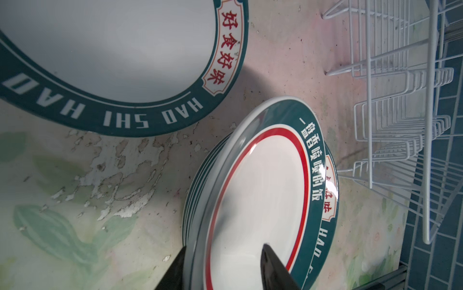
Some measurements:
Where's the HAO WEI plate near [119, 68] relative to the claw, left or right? left
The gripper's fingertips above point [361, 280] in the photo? yes
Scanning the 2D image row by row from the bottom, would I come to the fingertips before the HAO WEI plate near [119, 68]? yes
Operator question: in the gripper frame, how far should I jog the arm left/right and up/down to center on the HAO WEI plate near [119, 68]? 2.8in left, 3.5in up
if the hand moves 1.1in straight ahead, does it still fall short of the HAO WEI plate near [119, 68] yes
